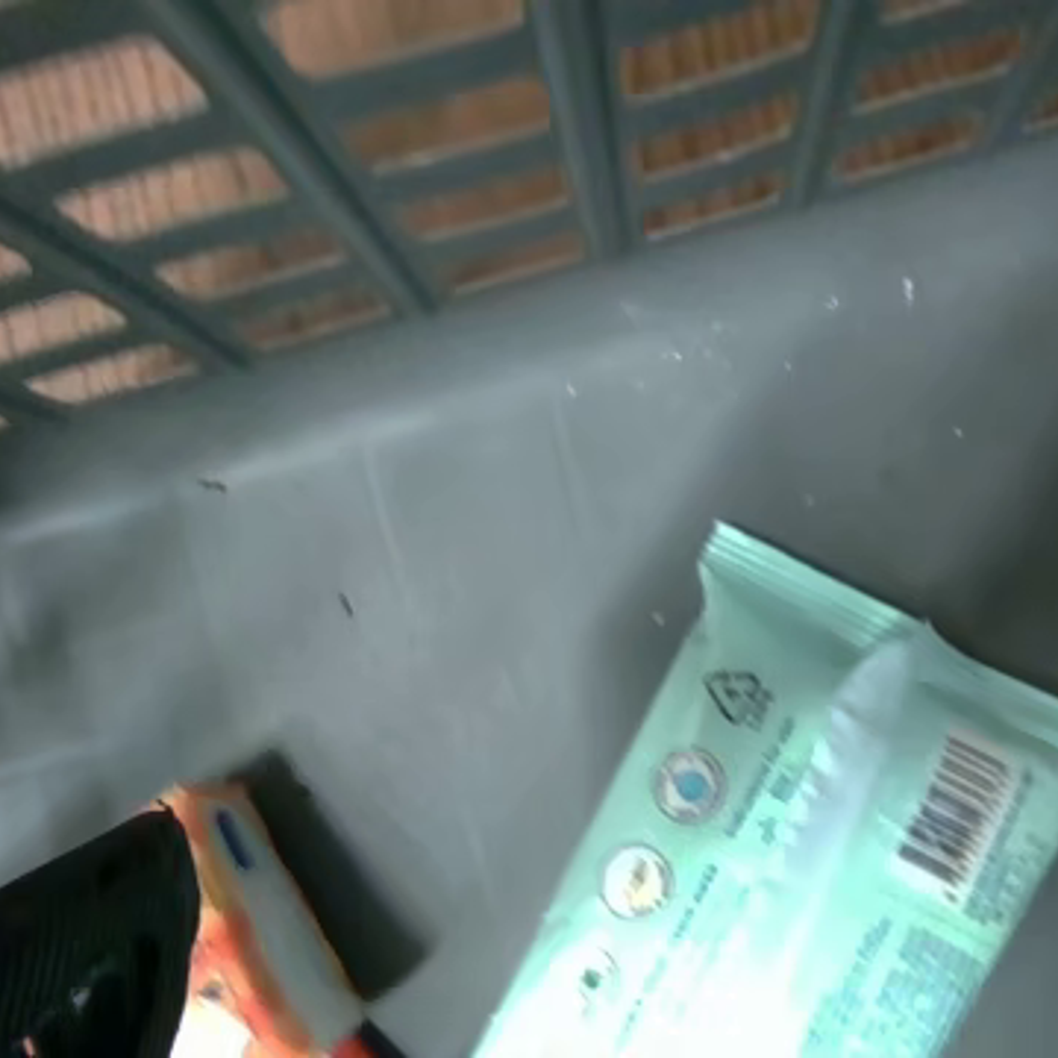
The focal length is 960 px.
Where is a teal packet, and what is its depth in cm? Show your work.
Pixel: (856, 780)
Opposite edges: (607, 793), (990, 967)
Size in the image = sqrt((990 - 607)^2 + (967 - 793)^2) = 421 px
Physical size: about 8.3 cm
Distance = focal length * physical size / size in the image = 960 * 8.3 / 421 = 18.9 cm
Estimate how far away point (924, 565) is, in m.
0.198
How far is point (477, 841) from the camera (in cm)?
19.4
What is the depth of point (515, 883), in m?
0.194
